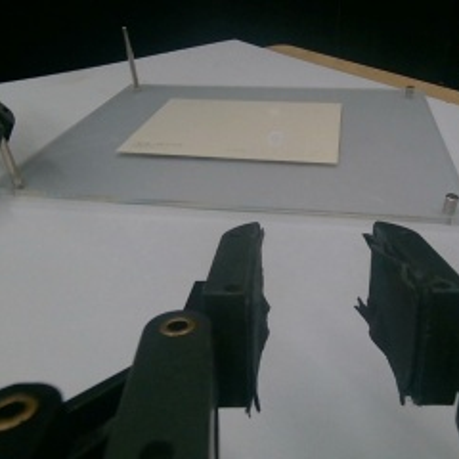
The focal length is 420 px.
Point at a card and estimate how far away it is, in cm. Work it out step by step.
Position in the image: (245, 132)
Edges: (141, 125), (340, 134)
Size in the image = √((340 − 141)² + (134 − 125)²) = 199 px
Actual size ≈ 18.7 cm
Depth = focal length × actual size ÷ size in the image = 420 × 18.7 ÷ 199 = 39.5 cm
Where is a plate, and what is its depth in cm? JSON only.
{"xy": [393, 180], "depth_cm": 30.8}
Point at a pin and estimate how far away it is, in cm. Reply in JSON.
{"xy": [12, 163], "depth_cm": 29.8}
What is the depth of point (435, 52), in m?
1.602
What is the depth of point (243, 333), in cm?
7.3
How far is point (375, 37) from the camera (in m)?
1.516
